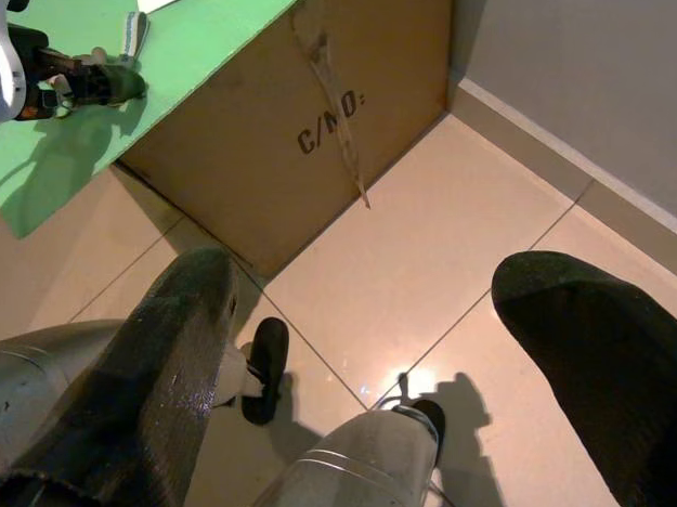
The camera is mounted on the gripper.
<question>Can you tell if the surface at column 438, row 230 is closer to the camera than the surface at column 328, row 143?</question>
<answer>no</answer>
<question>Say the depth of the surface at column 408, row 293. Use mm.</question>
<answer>743</answer>
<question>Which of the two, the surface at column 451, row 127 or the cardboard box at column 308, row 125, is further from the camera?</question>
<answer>surface at column 451, row 127</answer>
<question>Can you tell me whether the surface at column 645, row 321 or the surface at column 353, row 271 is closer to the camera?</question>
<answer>surface at column 645, row 321</answer>
